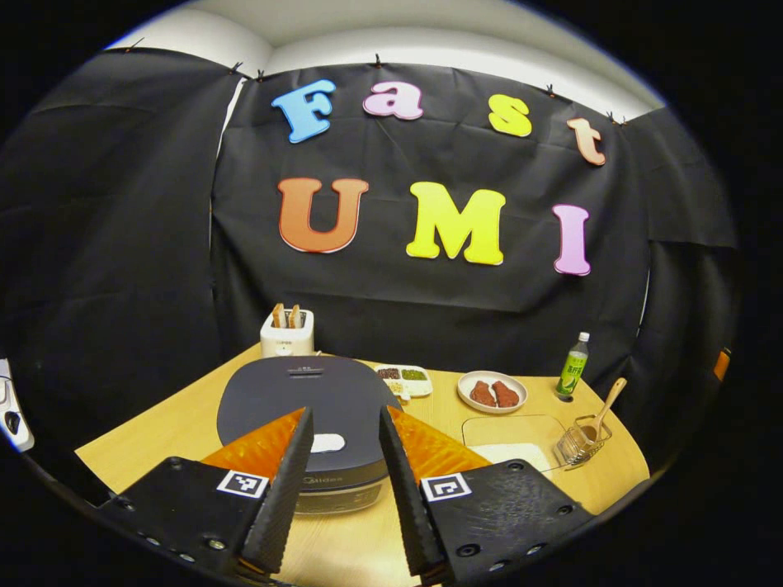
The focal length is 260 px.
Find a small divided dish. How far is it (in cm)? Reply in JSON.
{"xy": [404, 376], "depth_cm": 71.9}
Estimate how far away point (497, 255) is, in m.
0.836
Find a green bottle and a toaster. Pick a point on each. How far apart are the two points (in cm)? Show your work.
Green bottle: at (574, 372), depth ≈ 52.9 cm
Toaster: at (285, 336), depth ≈ 58.9 cm
Difference in the image plane ≈ 79.5 cm
Depth difference = 58.9 − 52.9 = 6.0 cm
Distance = √(difference in the image plane² + depth difference²) = √(79.5² + 6.0²) = 79.7 cm
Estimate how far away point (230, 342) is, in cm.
95.9
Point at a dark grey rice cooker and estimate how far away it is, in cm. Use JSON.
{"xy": [316, 392], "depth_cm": 30.5}
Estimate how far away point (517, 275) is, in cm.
82.2
